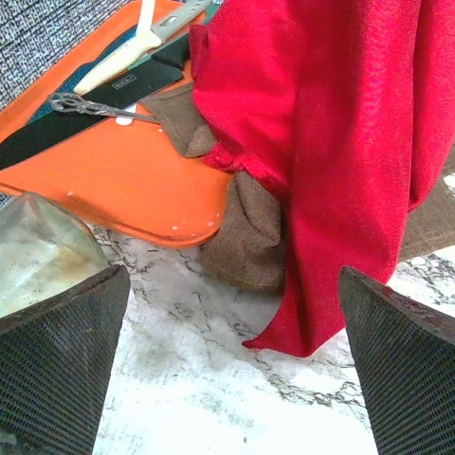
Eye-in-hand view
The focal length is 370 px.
How far are the pincers' tips from the brown cloth at (245, 253), in meters? Round it.

0.07

Out of the red cloth at (329, 99) and the orange tray at (117, 175), which is closer to the end effector?

red cloth

